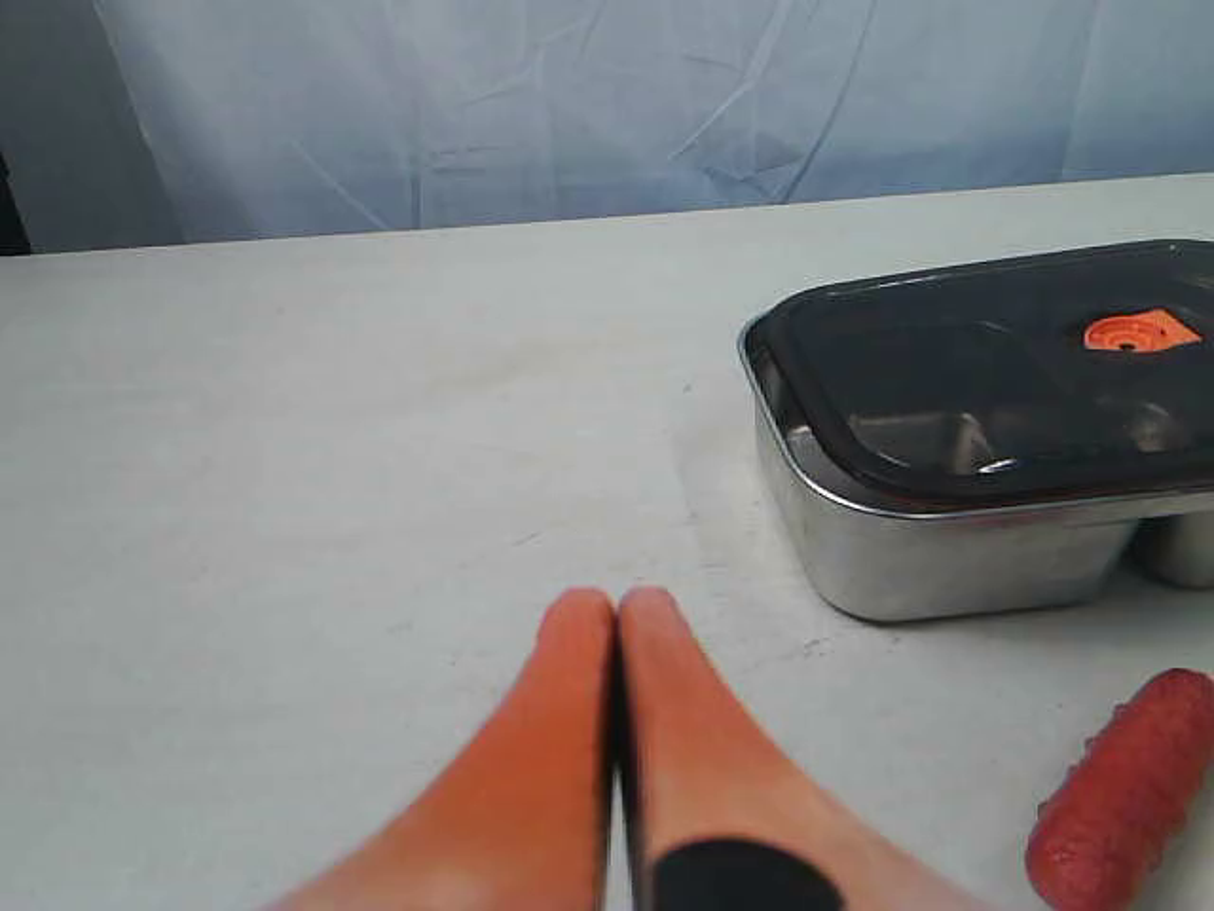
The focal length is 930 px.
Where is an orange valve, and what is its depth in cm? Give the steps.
Position in the image: (1152, 331)
Edge pixels: (1084, 342), (1185, 325)
Size in pixels = sqrt((1185 - 1084)^2 + (342 - 325)^2) = 102 px
True size ≈ 3.7 cm
Depth = focal length * true size / size in pixels = 930 * 3.7 / 102 = 33.7 cm
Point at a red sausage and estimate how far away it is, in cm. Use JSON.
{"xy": [1106, 824], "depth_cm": 24.8}
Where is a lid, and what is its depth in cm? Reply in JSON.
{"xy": [1010, 380], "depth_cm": 33.4}
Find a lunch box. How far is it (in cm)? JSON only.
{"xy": [979, 427], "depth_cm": 31.5}
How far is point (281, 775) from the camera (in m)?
0.305
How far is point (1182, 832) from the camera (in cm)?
27.4
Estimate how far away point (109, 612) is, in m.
0.369
